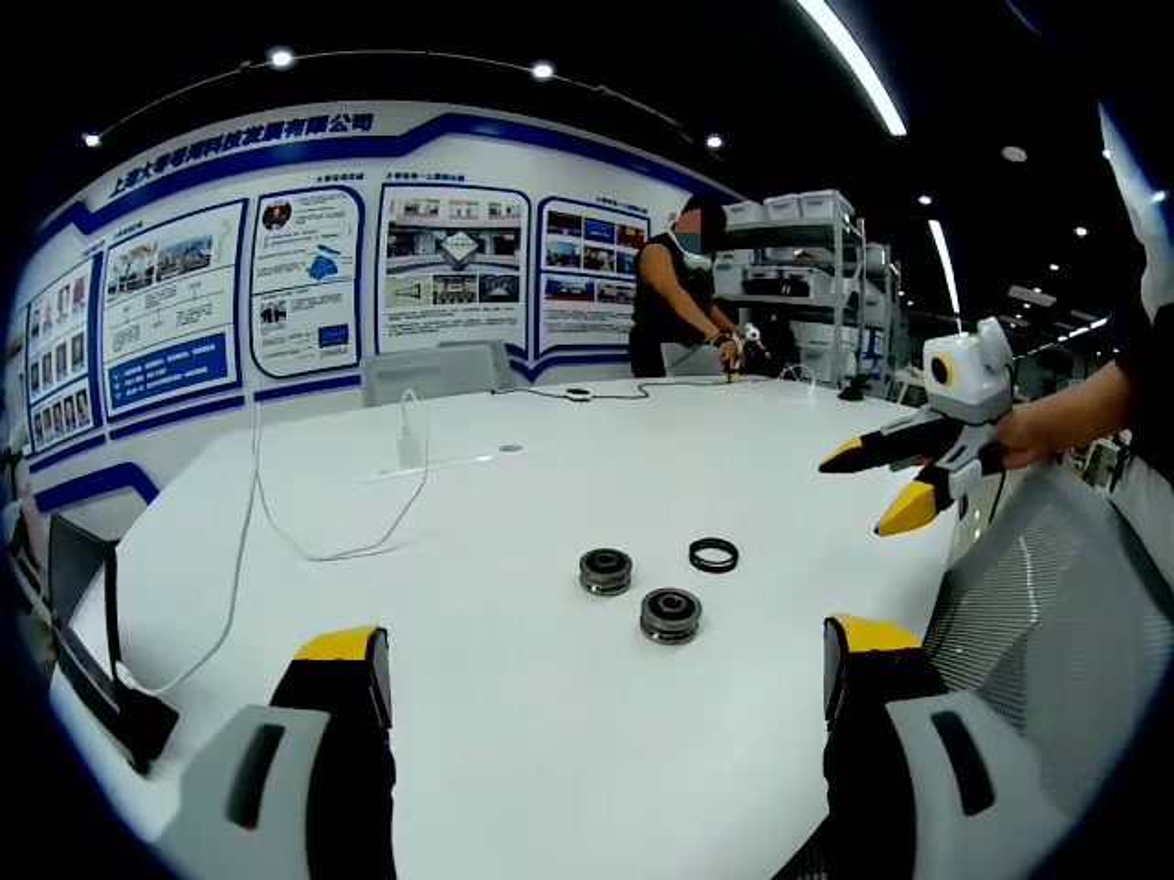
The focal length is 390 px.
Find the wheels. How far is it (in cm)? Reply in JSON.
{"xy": [606, 571], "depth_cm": 28.3}
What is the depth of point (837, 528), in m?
0.368
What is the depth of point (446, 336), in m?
2.102
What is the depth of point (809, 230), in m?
2.024
